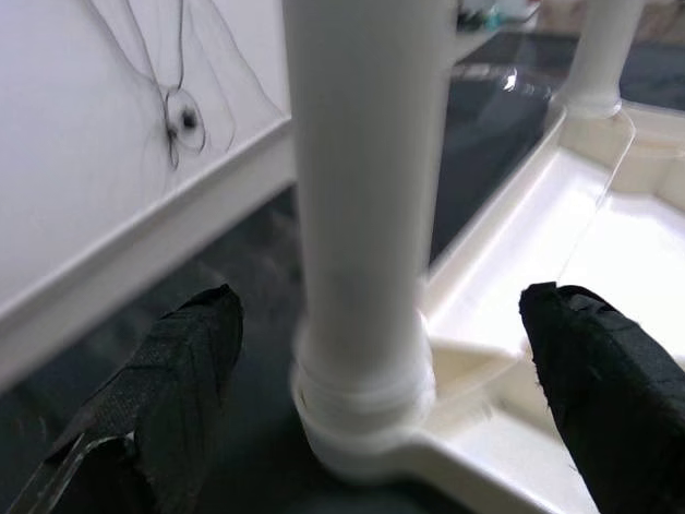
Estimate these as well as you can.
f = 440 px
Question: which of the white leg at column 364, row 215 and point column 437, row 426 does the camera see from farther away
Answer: point column 437, row 426

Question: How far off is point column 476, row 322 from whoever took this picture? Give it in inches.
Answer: about 8 inches

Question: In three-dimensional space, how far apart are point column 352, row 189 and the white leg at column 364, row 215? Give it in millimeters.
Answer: about 8 millimeters

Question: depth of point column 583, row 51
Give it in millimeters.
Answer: about 392 millimeters

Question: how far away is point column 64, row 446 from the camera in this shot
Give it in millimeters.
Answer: about 57 millimeters

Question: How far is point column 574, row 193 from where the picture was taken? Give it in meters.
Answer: about 0.31 meters

